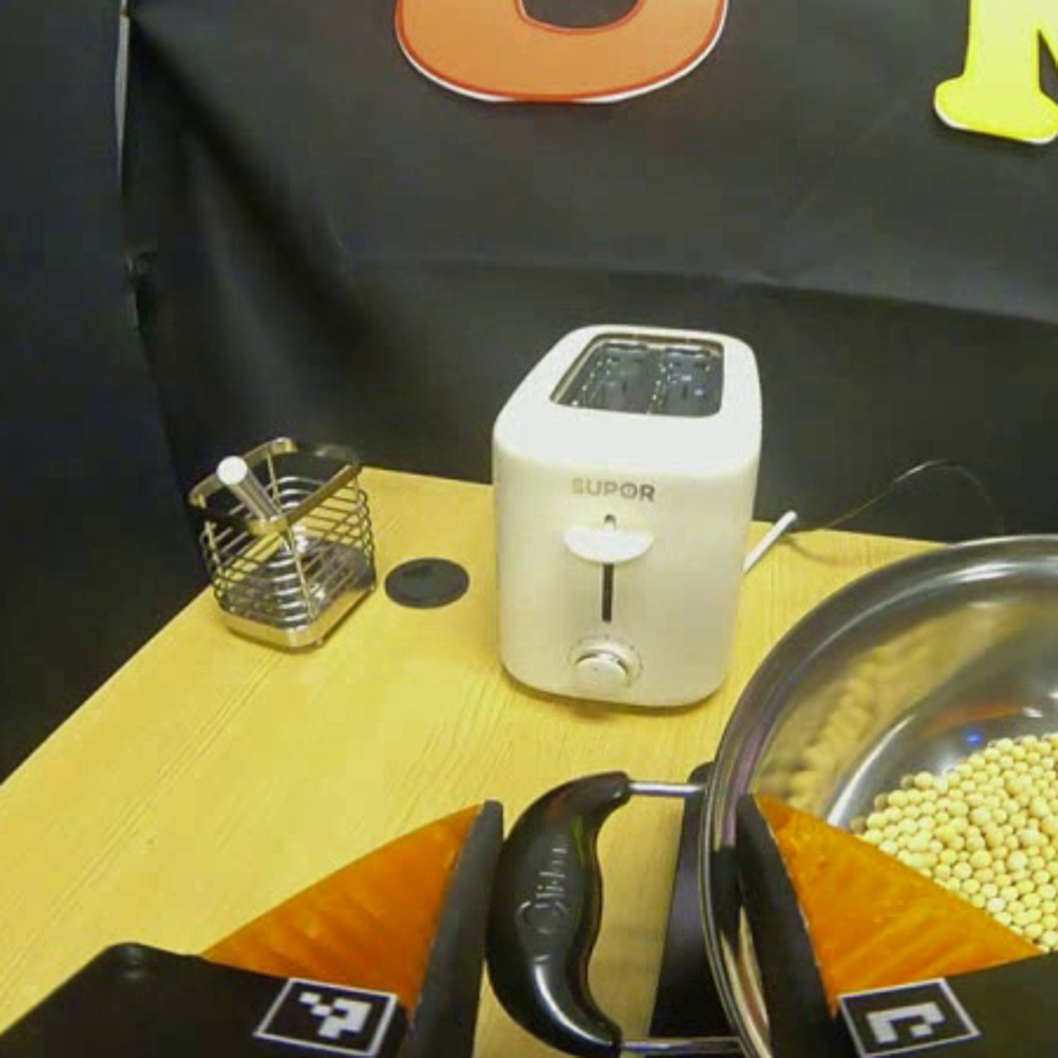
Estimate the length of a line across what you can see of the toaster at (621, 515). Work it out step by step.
True size ≈ 11.5 cm
Edges: (495, 504), (750, 527)
Apparent size = √((750 - 495)² + (527 - 504)²) = 256 px
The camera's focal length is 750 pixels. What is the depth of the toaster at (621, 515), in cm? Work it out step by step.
Depth = focal length · true size / apparent size = 750 · 11.5 / 256 = 33.7 cm
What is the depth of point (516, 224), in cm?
57.5
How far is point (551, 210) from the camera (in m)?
0.568
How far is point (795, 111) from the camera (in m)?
0.517
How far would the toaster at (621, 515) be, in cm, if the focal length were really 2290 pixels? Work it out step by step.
Depth = focal length · true size / apparent size = 2290 · 11.5 / 256 = 102.9 cm
